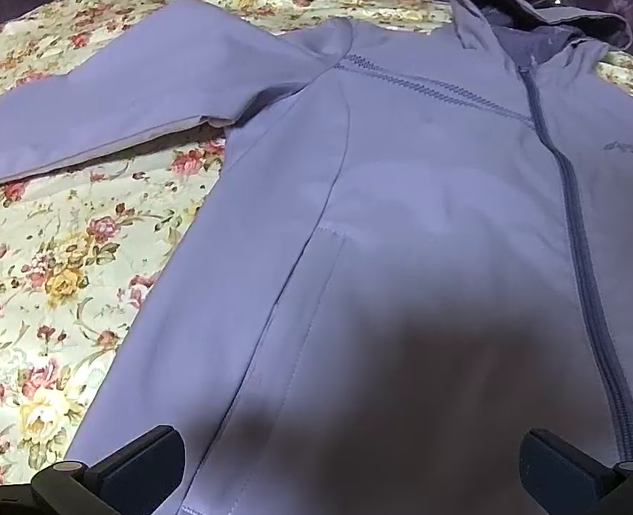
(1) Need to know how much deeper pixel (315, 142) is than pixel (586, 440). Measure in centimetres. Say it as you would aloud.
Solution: Twelve centimetres
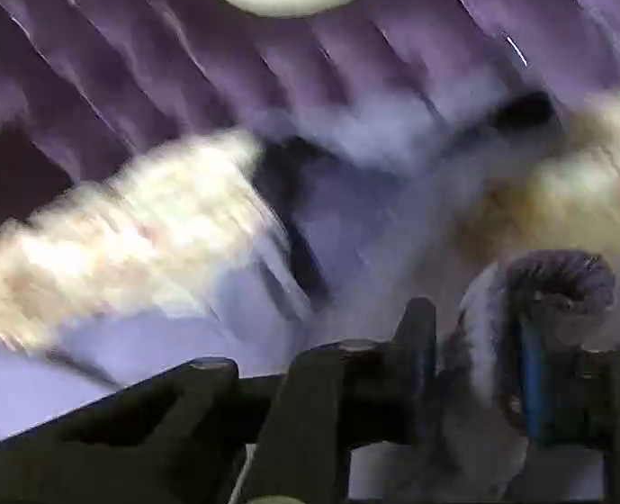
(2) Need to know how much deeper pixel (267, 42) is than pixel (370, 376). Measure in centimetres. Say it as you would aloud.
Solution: Fifty-nine centimetres
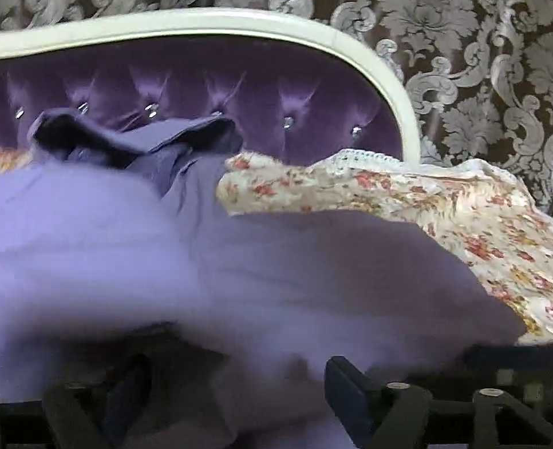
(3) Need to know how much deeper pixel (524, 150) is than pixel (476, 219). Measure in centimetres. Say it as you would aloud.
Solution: Sixteen centimetres
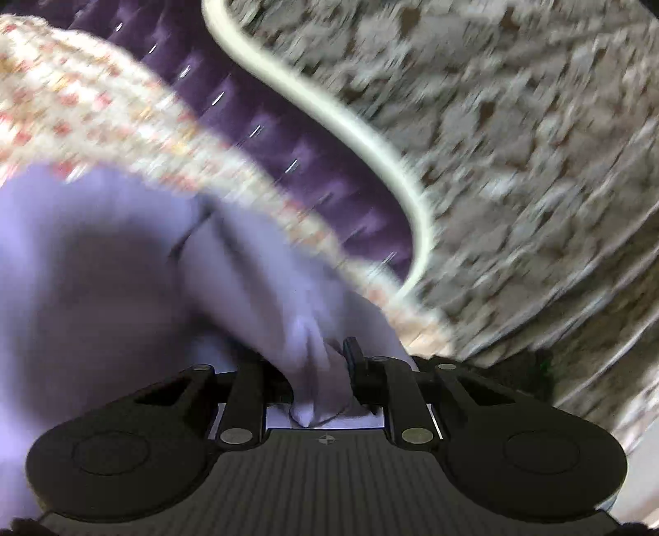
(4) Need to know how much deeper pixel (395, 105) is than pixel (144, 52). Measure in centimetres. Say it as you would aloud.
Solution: Sixteen centimetres
